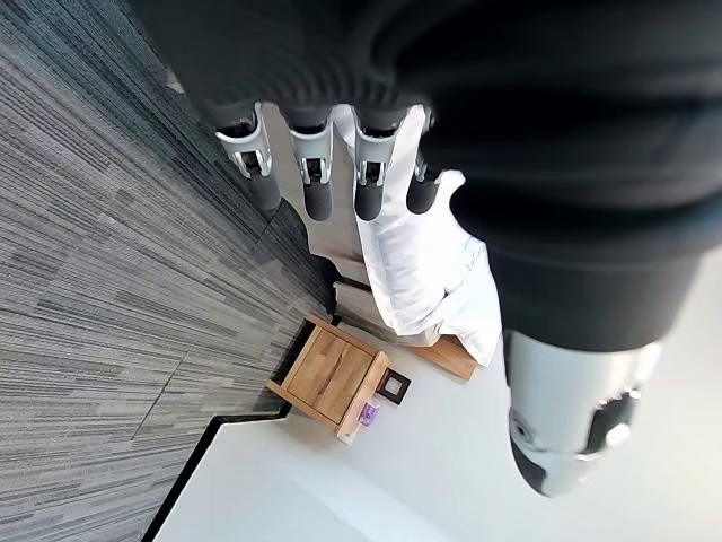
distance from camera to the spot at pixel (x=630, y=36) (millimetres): 46
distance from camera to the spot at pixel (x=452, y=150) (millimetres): 70
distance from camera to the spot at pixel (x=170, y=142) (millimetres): 720
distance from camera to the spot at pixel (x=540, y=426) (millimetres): 128
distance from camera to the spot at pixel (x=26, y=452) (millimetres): 729
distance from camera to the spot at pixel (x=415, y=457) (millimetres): 1398
